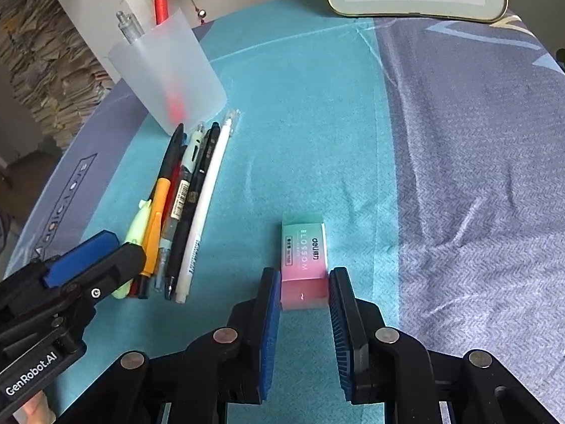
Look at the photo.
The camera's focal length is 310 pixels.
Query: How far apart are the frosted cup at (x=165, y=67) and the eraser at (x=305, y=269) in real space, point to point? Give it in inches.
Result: About 7.2 in apart.
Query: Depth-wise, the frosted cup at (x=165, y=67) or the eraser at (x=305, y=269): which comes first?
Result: The eraser, it seems.
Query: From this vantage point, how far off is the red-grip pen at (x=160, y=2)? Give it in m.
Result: Approximately 0.209 m.
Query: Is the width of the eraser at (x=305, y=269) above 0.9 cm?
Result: yes
